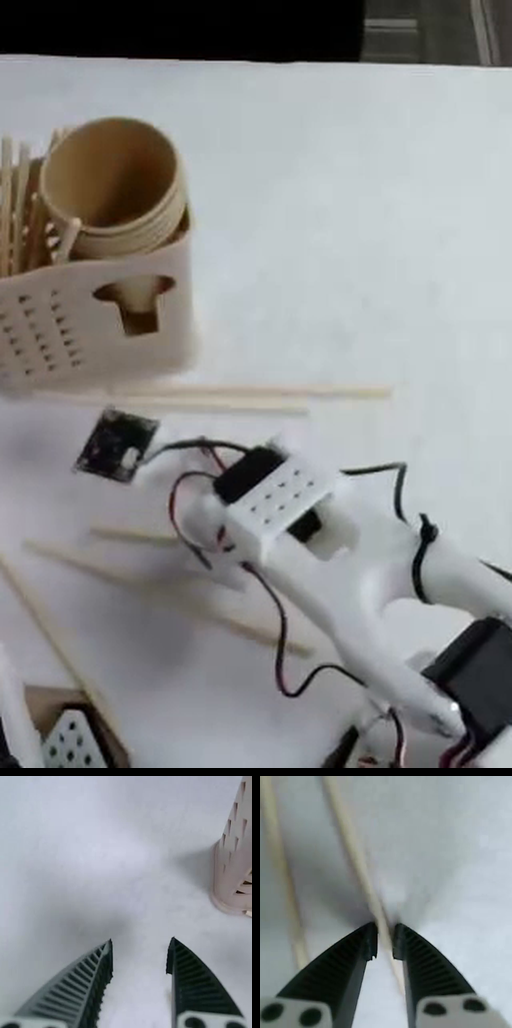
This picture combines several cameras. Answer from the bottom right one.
How far do you reckon the point at column 315, row 980 is from the pale wooden chopstick @ column 357, row 860? (Unit: millimeters)
57 millimeters
Give me the depth of the point at column 315, row 1020. (Unit: millimeters)
73 millimeters
What distance is the point at column 301, row 853 from the camera at? (Unit: millimeters)
114 millimeters
what depth is the pale wooden chopstick @ column 357, row 860 at
(Unit: millimeters)
115 millimeters
Depth estimate for the point at column 342, row 841, please. (Unit: millimeters)
112 millimeters
What is the direct line distance between the point at column 301, row 853 and the point at column 433, row 922? (Unit: millimeters)
75 millimeters
Find the difference in distance from the camera, the point at column 433, row 922 versus the point at column 315, row 980. (Unit: millimeters)
36 millimeters
